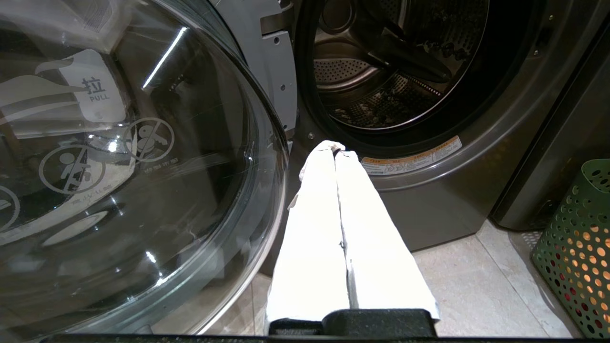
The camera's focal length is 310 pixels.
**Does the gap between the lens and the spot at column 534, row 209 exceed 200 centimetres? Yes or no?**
no

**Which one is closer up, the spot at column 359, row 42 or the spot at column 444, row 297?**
spot at column 444, row 297

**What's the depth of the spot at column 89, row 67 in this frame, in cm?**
39.6

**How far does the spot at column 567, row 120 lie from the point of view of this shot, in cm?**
67.8

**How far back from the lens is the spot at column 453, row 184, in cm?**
71.6

